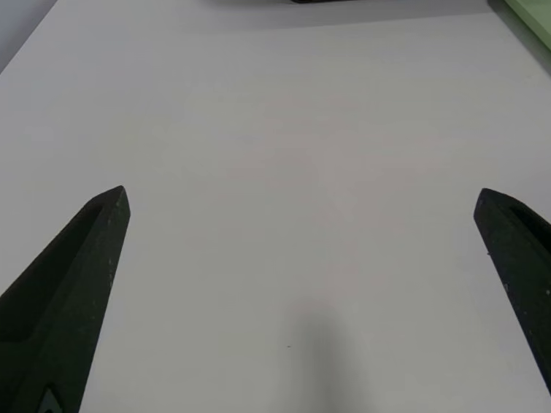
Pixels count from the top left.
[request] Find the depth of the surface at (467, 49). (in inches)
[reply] Its depth is about 14.2 inches.
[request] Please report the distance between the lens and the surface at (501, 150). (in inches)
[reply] I'd say 10.8 inches.
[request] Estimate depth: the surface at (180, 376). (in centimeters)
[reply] 18.9 centimeters, roughly.
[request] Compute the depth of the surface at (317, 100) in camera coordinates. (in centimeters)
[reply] About 32.7 centimeters.
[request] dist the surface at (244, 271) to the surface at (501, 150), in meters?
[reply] 0.166 meters
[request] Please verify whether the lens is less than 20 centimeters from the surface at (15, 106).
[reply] no
